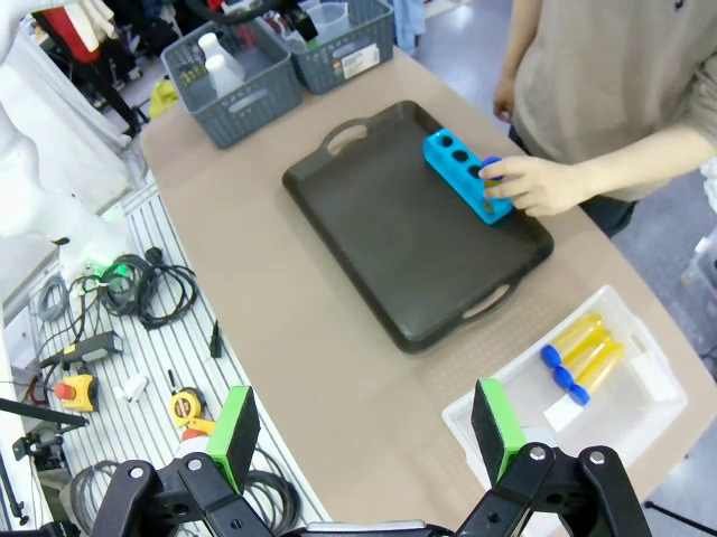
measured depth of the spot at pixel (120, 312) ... 80.7 centimeters
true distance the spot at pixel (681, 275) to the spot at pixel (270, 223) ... 167.0 centimeters
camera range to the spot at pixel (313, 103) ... 78.1 centimeters
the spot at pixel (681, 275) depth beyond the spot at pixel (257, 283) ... 69.8 centimeters
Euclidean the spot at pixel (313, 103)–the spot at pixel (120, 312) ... 62.3 centimeters
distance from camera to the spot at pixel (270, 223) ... 69.1 centimeters
